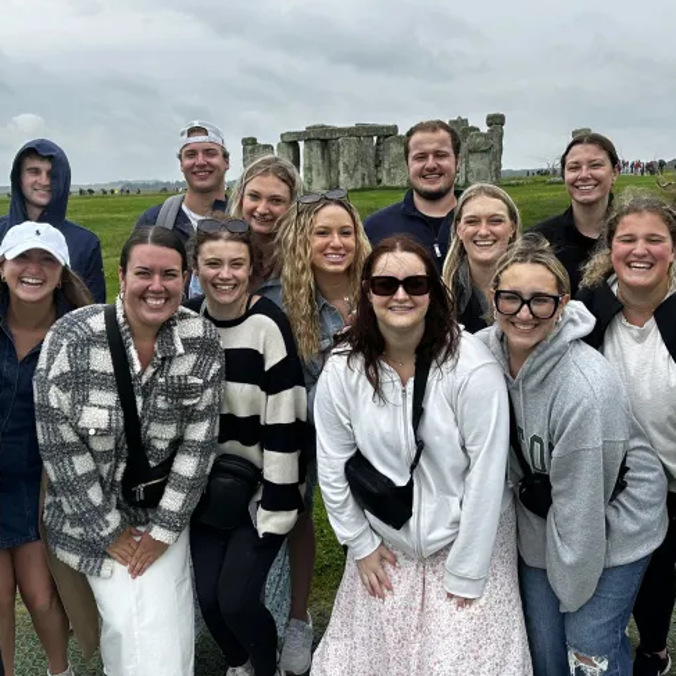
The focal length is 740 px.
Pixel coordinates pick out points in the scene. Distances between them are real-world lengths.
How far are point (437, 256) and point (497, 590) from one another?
225 centimetres

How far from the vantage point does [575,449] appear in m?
2.81

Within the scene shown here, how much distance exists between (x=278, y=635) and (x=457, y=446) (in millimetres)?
1504

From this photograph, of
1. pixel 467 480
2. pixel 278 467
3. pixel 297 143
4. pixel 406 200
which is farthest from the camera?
pixel 297 143

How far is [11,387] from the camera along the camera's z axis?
136 inches

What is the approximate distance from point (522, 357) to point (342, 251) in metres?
1.17

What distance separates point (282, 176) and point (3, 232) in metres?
1.69

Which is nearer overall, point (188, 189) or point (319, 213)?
point (319, 213)

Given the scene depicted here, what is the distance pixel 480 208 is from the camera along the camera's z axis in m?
3.82

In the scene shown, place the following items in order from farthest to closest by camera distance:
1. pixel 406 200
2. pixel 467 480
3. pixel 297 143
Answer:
pixel 297 143
pixel 406 200
pixel 467 480

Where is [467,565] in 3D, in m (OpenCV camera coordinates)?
(0.51, 0.89, 2.95)

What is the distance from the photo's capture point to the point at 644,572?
341 cm

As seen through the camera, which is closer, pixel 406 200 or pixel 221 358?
pixel 221 358

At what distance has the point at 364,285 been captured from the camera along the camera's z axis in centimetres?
313

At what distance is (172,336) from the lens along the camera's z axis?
334cm

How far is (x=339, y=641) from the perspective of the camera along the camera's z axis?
3.31 m

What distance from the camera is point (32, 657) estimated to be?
166 inches

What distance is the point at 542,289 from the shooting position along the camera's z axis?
2860 mm

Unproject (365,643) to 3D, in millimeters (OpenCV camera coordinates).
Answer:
(118, 1282, 3179)

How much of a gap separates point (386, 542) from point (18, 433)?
1759mm

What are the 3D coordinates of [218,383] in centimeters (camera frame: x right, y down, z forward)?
(-54, 21, 341)

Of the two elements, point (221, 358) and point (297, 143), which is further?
point (297, 143)

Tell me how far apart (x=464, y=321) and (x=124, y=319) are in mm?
1707
